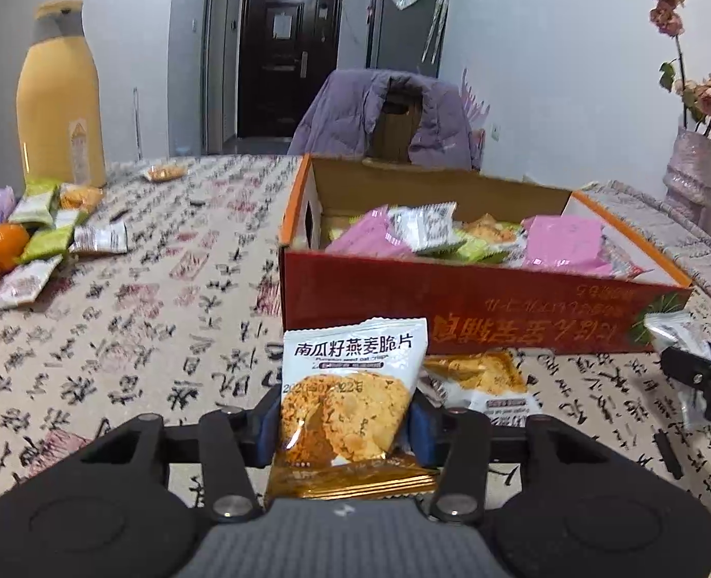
Prompt: Range to the surface at (176,60)?
Response: I'd say 221.1cm.

Prompt: How far apart, point to point, are the oat-crisp cookie packet at (350,394) and the surface at (663,365)?
Response: Somewhere around 20.2cm.

Prompt: quick check: the oat-crisp cookie packet at (350,394) or the tall yellow bottle at (62,117) closer to cam?
Response: Closer: the oat-crisp cookie packet

Prompt: is the camera less than 30cm away from the red cardboard box at (452,302)
True or false?
Response: True

